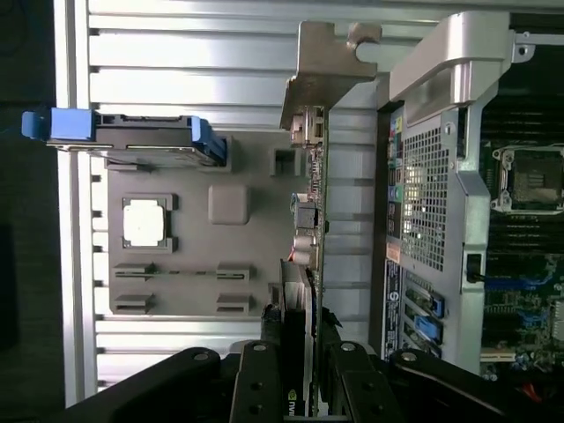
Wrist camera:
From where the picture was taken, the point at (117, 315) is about 40 cm away.
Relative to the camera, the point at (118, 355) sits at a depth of 40 cm.
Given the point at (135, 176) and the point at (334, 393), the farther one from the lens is the point at (135, 176).
